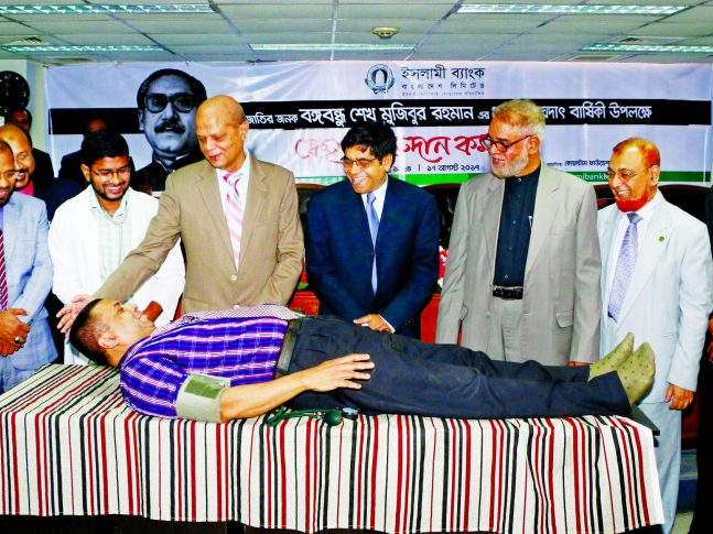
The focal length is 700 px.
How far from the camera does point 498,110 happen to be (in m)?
2.78

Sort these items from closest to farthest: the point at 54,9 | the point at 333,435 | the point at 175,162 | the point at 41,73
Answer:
the point at 333,435
the point at 54,9
the point at 175,162
the point at 41,73

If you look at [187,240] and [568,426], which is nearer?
[568,426]

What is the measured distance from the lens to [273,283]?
2.98 meters

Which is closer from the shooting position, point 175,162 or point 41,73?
point 175,162

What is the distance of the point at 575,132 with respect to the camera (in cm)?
855

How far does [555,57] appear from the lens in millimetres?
8520

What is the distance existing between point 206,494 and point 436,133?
673cm

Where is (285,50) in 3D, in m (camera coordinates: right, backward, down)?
(-0.83, -8.22, -2.54)

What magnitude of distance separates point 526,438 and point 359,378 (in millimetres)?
508

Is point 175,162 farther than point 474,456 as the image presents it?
Yes

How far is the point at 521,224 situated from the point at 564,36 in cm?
524

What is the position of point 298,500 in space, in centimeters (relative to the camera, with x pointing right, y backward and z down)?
(-17, -205, 68)

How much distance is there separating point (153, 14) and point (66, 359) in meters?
4.05

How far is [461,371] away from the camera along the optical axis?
2201 mm

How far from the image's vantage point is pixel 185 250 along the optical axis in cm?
302

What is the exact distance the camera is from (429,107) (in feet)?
27.2

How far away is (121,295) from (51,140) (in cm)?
582

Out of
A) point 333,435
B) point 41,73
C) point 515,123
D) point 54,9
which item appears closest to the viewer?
point 333,435

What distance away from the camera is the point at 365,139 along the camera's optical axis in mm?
2897

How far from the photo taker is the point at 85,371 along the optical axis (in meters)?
2.66

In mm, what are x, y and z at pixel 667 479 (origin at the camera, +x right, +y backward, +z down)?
(1167, -2710, 800)

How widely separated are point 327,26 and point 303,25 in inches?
9.5
